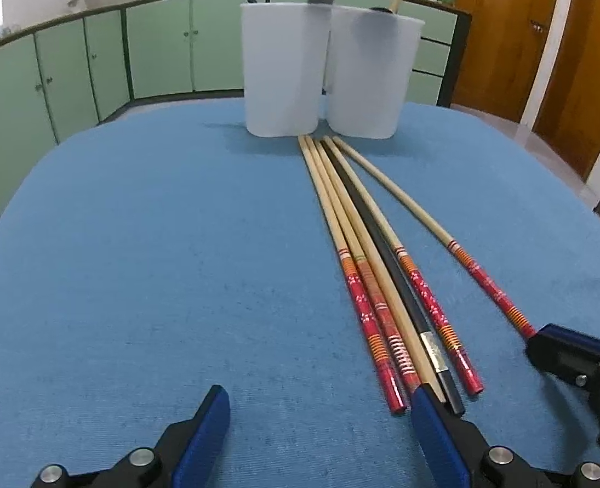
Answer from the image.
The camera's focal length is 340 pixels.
Judging by depth only, is the point at <105, 278> nearer to the viewer than the point at <73, 193>?
=> Yep
Now determine: the point at <360, 40> or the point at <87, 321>, which is farther from the camera?
=> The farther one is the point at <360, 40>.
depth of the point at <282, 273>
=> I'd estimate 166 mm.
Could you estimate how far the point at <345, 24> is from the camera?
=> Roughly 222 mm.
